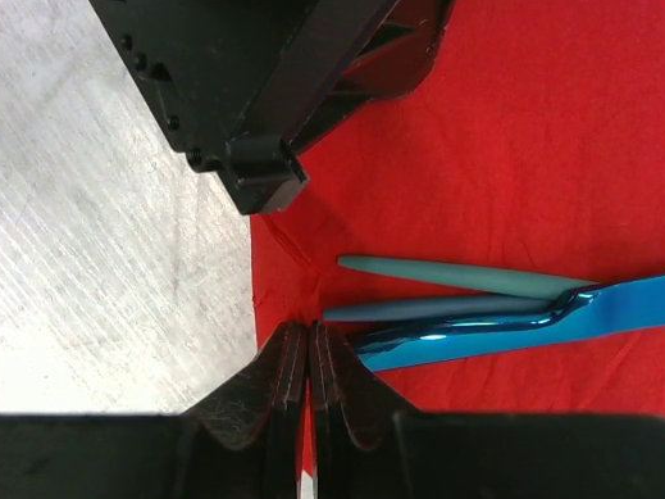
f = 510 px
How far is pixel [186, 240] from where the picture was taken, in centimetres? 18.3 cm
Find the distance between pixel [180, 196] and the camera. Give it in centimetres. 17.9 cm
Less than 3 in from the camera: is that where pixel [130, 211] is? no
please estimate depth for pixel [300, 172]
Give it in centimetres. 8.2 cm
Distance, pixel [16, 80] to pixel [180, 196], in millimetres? 69 mm
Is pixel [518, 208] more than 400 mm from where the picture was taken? no
